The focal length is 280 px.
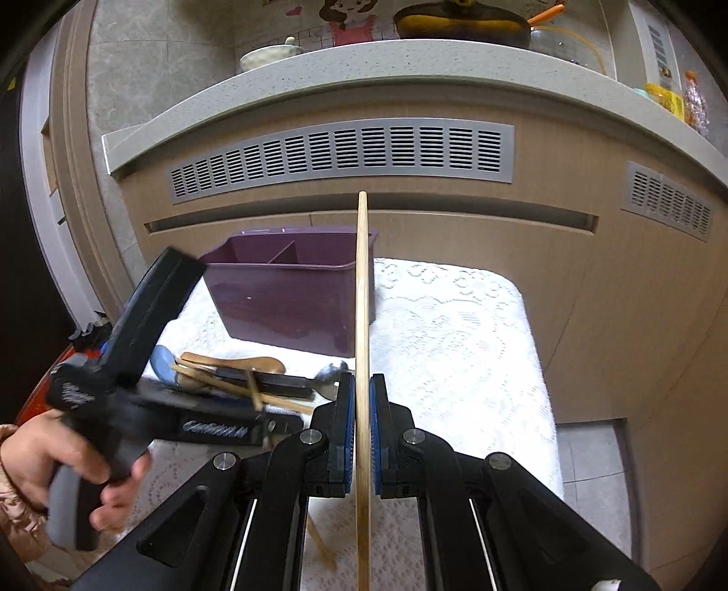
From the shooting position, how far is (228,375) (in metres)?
0.26

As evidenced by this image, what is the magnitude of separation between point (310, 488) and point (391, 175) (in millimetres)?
372

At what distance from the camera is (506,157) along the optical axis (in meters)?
0.29

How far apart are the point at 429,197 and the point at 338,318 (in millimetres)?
227

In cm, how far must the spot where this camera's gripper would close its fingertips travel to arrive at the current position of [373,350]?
16.7

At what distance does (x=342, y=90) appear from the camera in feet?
0.95

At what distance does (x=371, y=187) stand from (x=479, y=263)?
197 millimetres

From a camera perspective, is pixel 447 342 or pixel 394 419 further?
pixel 447 342

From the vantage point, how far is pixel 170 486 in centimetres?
16.9

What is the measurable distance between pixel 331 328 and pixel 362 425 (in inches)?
6.90

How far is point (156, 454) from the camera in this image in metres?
0.19

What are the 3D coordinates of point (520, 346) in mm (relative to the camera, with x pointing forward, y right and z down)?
(276, 177, 42)

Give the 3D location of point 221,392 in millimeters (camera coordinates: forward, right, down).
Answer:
(248, -142, 84)

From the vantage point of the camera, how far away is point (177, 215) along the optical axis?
0.47 metres

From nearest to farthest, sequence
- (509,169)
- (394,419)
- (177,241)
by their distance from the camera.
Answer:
(394,419) → (509,169) → (177,241)

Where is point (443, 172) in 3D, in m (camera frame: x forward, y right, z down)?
(0.331, 0.108, -0.181)

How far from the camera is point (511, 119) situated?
26.1 centimetres

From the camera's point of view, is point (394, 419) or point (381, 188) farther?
point (381, 188)

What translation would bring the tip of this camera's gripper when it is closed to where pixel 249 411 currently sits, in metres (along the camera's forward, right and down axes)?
(0.020, -0.068, 0.025)

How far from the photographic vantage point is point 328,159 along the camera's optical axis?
354 millimetres

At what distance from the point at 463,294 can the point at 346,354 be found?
0.588ft

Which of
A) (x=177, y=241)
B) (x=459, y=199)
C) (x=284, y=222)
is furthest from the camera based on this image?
(x=177, y=241)

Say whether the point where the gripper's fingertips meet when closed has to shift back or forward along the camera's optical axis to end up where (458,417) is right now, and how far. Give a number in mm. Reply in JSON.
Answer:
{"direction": "forward", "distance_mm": 93}

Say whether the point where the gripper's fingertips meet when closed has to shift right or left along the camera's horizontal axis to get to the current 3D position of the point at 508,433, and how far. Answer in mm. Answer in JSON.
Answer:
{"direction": "right", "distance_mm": 124}

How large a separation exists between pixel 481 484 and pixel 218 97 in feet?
1.64

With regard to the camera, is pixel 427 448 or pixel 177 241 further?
pixel 177 241

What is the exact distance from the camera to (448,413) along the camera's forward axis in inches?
8.91
